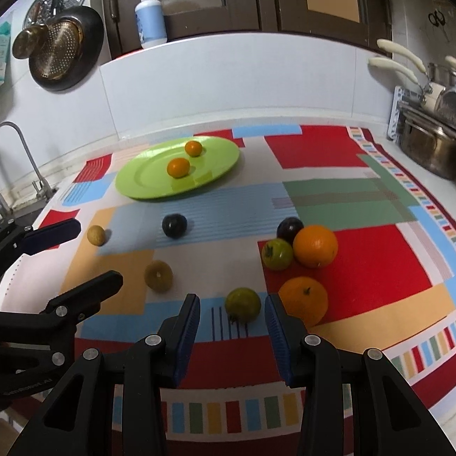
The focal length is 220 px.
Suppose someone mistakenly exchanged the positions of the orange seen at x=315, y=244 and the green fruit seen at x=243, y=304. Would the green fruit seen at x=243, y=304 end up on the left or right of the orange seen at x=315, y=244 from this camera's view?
right

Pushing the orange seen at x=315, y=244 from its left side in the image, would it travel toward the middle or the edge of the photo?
the edge

